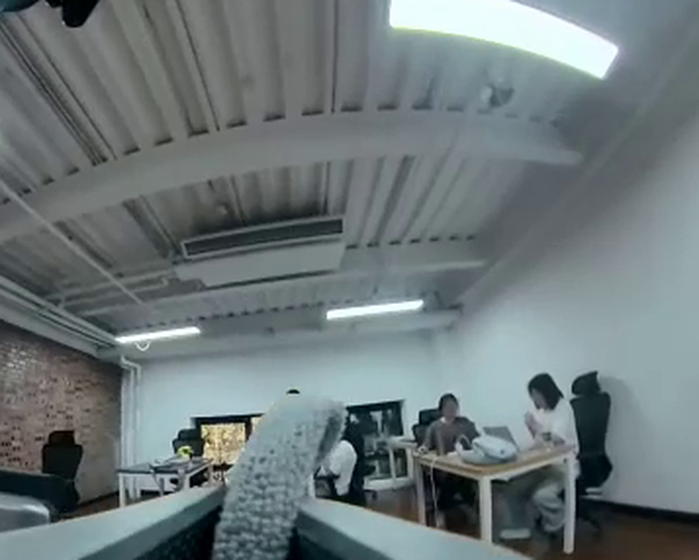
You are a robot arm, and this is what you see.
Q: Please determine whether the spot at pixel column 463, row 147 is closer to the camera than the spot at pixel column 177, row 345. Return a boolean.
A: True
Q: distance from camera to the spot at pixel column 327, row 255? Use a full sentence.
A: The spot at pixel column 327, row 255 sits 9.7 ft from the camera.
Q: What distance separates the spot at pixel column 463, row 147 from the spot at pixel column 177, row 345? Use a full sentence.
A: The distance of the spot at pixel column 463, row 147 from the spot at pixel column 177, row 345 is about 14.3 ft.
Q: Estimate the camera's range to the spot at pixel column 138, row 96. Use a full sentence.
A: The estimated depth of the spot at pixel column 138, row 96 from the camera is 4.6 ft.
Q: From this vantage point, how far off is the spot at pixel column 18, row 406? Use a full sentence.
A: The spot at pixel column 18, row 406 has a depth from the camera of 5.5 ft.
